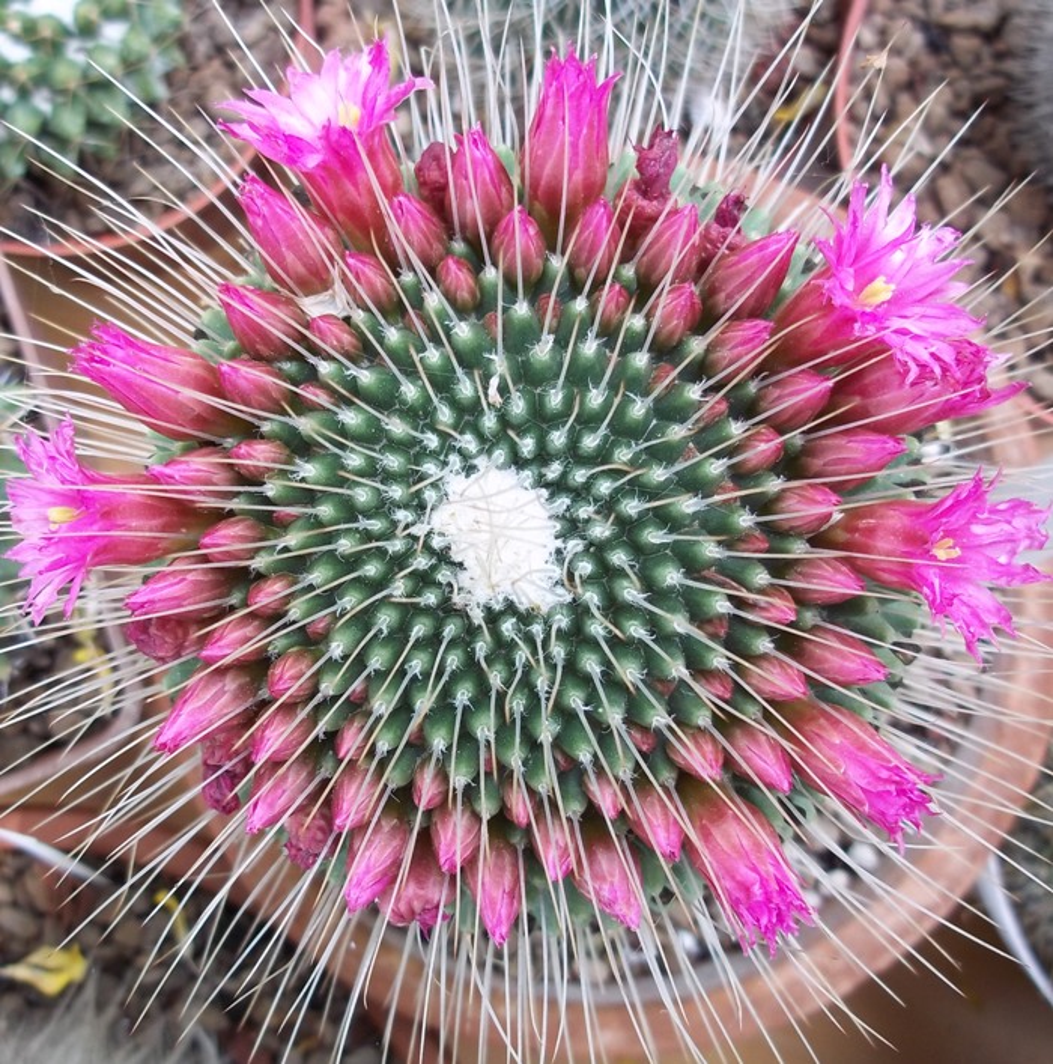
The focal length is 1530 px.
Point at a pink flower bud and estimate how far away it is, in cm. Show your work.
Pixel: (567, 143)
Opposite edges: (554, 235), (572, 48)
Size in the image = sqrt((572 - 554)**2 + (235 - 48)**2) = 188 px
Actual size ~ 1.8 cm
Depth = focal length * actual size / size in the image = 1530 * 1.8 / 188 = 14.6 cm
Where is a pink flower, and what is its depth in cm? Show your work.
Pixel: (946, 551)
Opposite edges: (826, 533), (1049, 578)
Size in the image = sqrt((1049 - 826)**2 + (578 - 533)**2) = 227 px
Actual size ~ 2.0 cm
Depth = focal length * actual size / size in the image = 1530 * 2.0 / 227 = 13.5 cm
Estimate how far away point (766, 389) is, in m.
0.144
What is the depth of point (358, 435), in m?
0.139
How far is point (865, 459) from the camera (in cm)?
14.0
